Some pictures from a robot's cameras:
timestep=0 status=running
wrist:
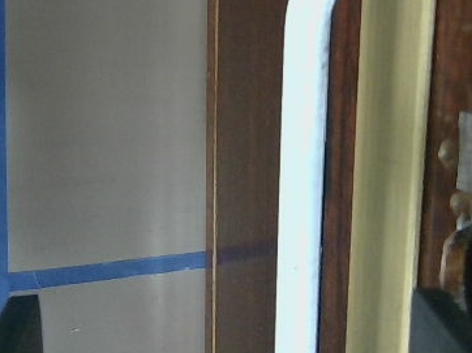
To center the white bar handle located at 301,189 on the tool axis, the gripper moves 2.3 cm to the right and 2.8 cm up.
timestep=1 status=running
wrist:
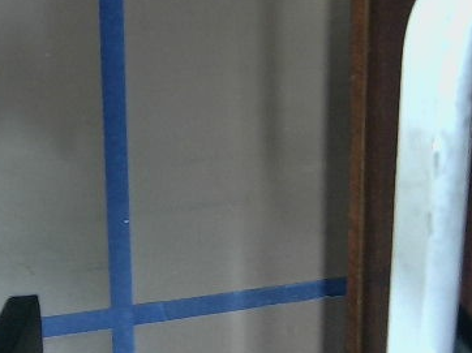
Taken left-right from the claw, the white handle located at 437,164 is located 4.7 cm to the right.
